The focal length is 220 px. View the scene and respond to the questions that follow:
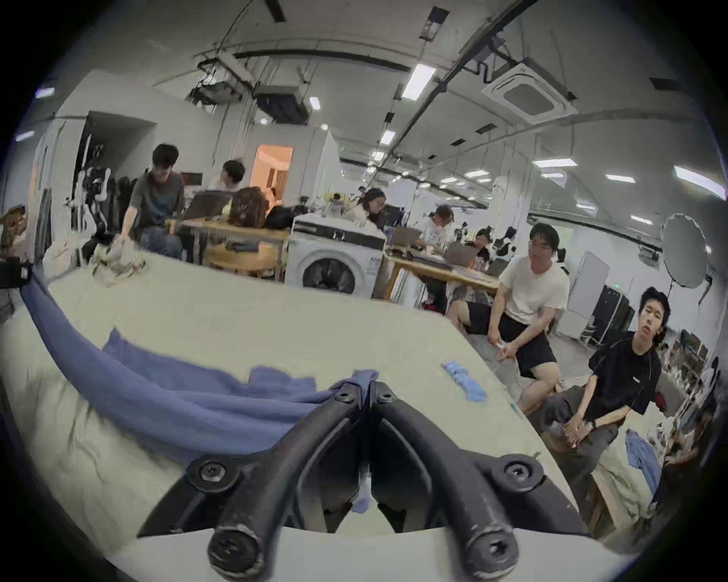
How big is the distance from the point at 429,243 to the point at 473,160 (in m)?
6.446

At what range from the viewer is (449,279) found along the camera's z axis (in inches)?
53.67

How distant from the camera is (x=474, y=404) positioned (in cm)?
50.8

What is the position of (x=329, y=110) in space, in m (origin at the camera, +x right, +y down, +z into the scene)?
(-1.106, -5.800, 5.264)

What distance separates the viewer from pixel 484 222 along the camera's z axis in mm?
5796

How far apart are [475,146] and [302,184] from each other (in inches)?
225.90

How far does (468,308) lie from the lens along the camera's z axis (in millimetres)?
1372

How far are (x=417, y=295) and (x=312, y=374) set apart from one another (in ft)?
7.416

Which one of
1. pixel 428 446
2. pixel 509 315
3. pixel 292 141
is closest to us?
pixel 428 446

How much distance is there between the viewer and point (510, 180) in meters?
4.738

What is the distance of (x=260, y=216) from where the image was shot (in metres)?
1.206

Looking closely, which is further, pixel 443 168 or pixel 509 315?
pixel 443 168

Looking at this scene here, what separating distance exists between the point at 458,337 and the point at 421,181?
750.5cm

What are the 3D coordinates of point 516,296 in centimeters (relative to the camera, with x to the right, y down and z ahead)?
(99.2, 3.2, 117.1)

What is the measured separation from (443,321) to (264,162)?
20.887 feet

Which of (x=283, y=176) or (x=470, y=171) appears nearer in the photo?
(x=283, y=176)

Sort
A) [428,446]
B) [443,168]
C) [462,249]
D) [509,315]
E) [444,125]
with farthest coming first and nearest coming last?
[443,168] > [444,125] > [462,249] > [509,315] > [428,446]

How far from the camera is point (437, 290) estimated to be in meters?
2.157

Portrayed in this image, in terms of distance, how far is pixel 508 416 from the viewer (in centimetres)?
47.1

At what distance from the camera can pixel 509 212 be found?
16.549ft

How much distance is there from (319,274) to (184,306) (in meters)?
0.894

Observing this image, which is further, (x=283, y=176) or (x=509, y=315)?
(x=283, y=176)

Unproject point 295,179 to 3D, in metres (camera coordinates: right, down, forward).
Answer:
(-1.913, -3.136, 5.334)
